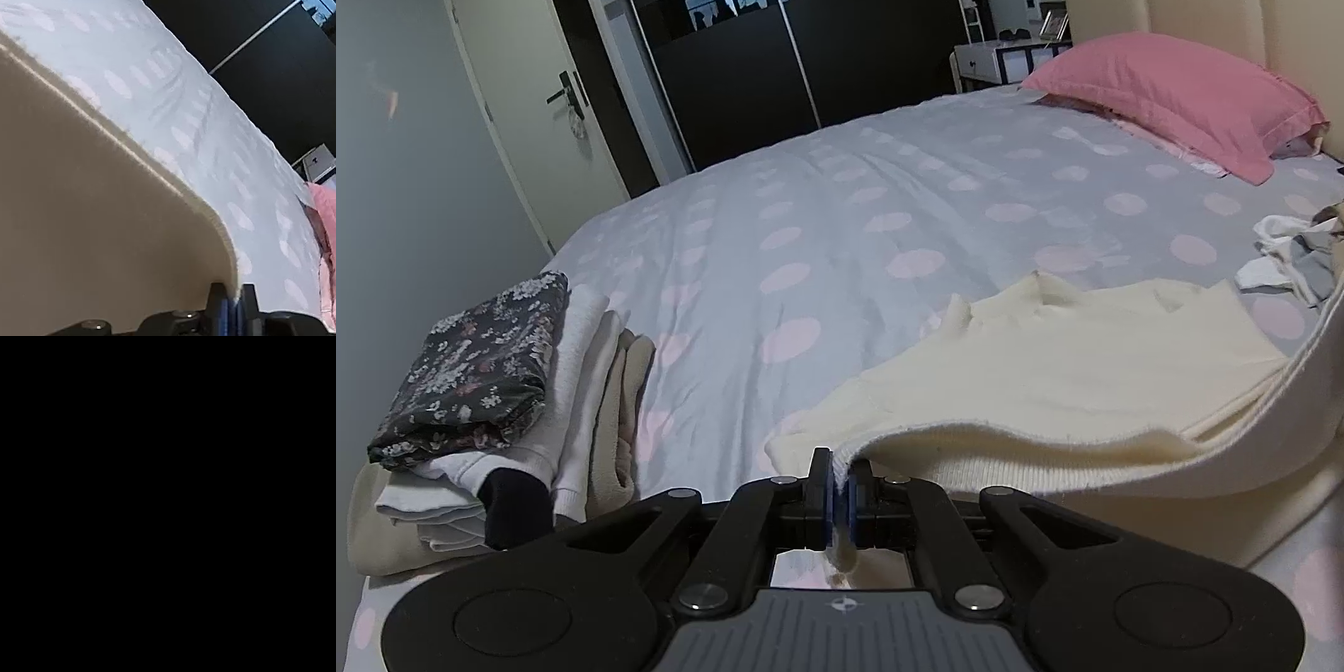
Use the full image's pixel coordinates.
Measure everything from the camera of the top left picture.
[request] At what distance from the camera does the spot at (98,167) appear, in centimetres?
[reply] 12.9 cm
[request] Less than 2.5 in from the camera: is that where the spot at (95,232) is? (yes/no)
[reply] no
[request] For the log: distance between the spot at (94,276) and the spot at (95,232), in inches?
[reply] 0.7 in
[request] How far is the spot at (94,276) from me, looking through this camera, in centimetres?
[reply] 13.9 cm
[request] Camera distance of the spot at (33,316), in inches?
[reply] 5.8 in
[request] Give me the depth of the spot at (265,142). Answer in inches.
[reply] 59.5 in
